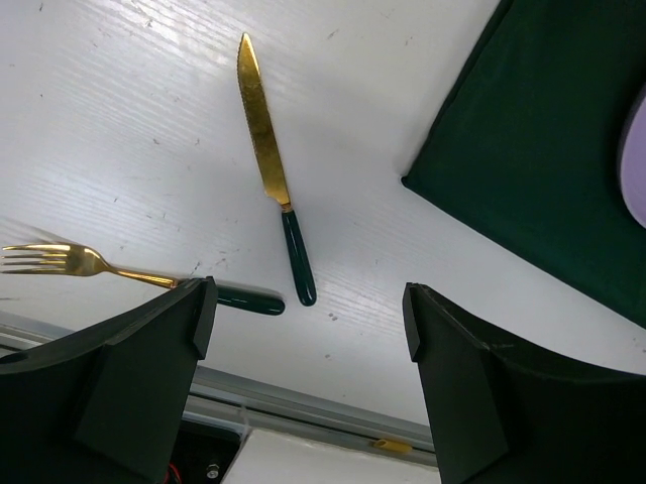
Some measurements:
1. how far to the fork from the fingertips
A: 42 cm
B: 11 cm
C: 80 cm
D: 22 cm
D: 22 cm
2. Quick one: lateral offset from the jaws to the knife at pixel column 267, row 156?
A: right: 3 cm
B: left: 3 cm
B: left: 3 cm
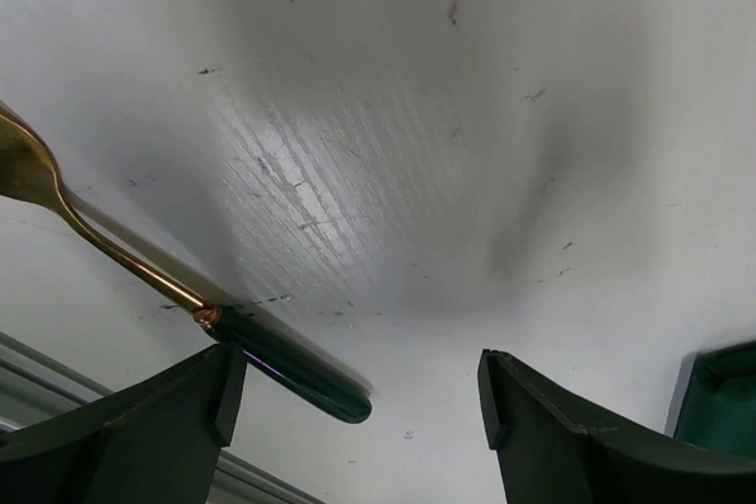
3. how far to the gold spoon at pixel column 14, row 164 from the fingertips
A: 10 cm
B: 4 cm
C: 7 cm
A: 10 cm
